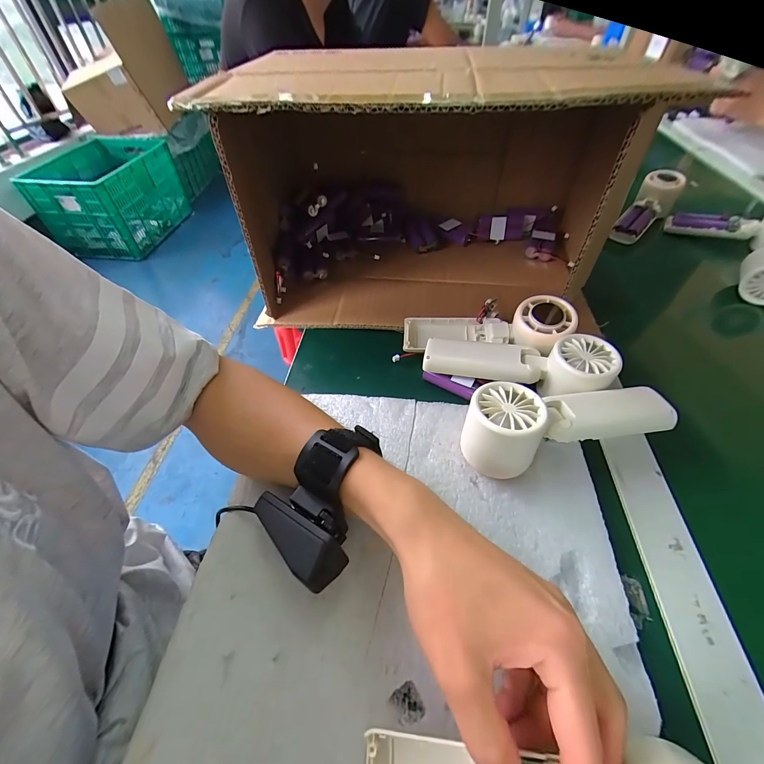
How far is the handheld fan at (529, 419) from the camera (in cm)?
27.6
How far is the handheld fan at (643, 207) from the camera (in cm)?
55.4
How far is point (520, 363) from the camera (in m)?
0.30
